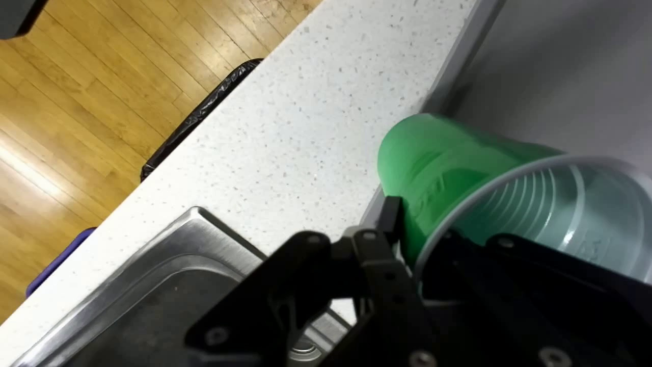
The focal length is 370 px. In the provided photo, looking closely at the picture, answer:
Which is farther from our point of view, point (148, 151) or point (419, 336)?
point (148, 151)

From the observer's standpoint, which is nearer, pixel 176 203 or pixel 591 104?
pixel 591 104

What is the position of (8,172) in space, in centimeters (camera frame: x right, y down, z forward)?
(-111.6, -3.9, 130.4)

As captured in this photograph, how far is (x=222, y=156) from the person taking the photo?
11.79 inches

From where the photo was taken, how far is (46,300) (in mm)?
397

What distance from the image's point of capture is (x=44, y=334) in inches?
16.64

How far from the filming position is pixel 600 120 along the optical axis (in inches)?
10.36

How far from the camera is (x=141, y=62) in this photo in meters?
1.121

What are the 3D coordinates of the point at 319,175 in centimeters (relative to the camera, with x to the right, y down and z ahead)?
(-0.7, -0.7, 30.1)

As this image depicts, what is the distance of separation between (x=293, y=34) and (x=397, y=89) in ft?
0.265

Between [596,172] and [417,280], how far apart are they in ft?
0.281

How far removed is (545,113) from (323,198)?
0.175 m

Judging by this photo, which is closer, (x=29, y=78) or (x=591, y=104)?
(x=591, y=104)

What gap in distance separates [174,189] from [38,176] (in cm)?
132.7

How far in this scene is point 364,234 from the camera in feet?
0.421

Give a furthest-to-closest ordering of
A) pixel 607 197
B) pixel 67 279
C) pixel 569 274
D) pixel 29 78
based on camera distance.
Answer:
pixel 29 78, pixel 67 279, pixel 607 197, pixel 569 274

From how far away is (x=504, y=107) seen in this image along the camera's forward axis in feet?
0.867

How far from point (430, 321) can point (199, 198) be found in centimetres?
27.4

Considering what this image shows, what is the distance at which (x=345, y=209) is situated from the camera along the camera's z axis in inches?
12.36

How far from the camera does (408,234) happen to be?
0.140 meters

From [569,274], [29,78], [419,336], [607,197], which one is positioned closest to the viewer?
[419,336]

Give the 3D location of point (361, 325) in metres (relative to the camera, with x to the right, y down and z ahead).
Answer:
(0.008, 0.035, 0.091)

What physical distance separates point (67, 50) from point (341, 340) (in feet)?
4.469
